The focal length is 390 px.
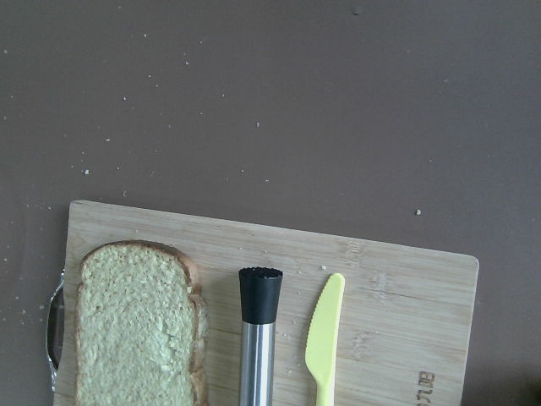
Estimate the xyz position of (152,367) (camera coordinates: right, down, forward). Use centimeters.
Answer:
(-9.3, 12.9, 30.4)

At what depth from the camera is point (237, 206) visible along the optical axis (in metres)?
0.32

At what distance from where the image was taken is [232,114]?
32.5cm

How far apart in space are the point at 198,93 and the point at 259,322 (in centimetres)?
19.4

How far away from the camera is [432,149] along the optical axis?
0.29 metres

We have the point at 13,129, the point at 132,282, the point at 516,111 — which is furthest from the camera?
the point at 13,129

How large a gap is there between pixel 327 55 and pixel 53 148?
0.27 metres

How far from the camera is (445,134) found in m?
0.28

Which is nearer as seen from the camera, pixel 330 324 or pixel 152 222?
pixel 330 324

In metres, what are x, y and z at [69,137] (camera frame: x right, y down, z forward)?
(-0.188, -0.060, 0.365)

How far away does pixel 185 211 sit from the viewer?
33.5cm

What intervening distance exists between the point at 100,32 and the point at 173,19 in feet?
0.24

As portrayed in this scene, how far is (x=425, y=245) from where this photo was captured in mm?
288

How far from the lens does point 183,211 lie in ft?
1.10

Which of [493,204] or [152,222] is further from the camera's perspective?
[152,222]

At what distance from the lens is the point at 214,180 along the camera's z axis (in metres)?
0.33

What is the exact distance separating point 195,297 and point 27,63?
0.28 m

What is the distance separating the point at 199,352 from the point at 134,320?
0.06m

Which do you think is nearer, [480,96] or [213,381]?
[480,96]

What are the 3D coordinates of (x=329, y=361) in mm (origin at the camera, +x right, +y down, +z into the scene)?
(42, 115, 282)

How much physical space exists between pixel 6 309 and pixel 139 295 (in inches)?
7.01

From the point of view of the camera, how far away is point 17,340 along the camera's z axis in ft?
1.25

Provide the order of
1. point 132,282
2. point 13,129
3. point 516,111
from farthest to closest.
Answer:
point 13,129, point 132,282, point 516,111
